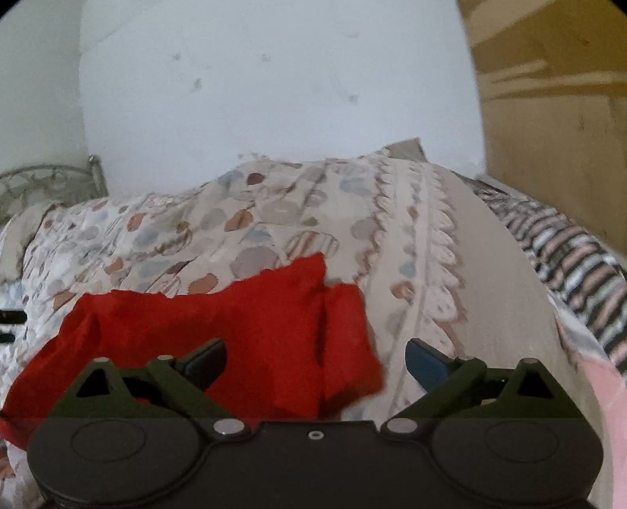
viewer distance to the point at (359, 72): 1.17m.
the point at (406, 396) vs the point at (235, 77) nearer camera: The point at (406, 396).
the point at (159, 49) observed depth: 1.21m.
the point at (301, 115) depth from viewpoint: 1.30m.
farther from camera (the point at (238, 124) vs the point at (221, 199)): The point at (238, 124).
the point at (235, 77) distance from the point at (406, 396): 1.54m.
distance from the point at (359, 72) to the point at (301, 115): 0.35m.
